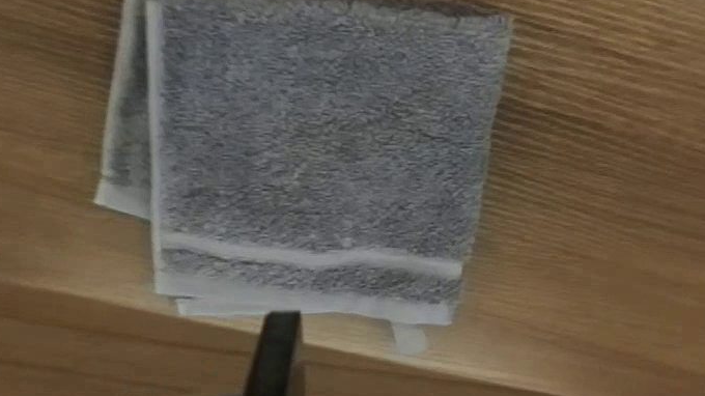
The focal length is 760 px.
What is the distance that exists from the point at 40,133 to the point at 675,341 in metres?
0.381

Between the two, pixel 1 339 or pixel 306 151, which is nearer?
pixel 306 151

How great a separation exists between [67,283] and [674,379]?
37.3 centimetres

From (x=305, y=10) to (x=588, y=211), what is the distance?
190 mm

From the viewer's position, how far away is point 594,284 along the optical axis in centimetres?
43.7

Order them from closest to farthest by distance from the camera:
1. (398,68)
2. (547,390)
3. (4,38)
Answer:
1. (398,68)
2. (4,38)
3. (547,390)

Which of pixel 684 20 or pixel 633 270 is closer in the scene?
pixel 684 20

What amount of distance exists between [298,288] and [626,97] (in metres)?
0.195

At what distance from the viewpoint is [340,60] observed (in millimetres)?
348

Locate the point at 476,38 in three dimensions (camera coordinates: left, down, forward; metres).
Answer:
(-0.056, -0.071, 0.343)

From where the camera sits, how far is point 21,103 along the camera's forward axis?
0.393 m

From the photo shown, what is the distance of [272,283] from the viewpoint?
0.387m

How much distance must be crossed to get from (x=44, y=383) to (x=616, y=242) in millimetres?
353

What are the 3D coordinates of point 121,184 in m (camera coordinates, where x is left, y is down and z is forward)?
(0.118, -0.007, 0.398)

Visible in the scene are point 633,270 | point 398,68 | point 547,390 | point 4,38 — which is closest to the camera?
point 398,68

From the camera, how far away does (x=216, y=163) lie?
1.198ft

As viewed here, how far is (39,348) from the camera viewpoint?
18.00 inches

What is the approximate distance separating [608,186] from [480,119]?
0.099 m

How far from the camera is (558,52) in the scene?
38.1 centimetres

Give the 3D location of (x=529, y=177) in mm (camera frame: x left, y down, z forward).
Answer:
(-95, -11, 408)

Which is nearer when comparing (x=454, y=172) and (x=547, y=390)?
(x=454, y=172)

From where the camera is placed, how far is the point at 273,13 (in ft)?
1.130

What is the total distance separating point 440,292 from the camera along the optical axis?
1.270ft
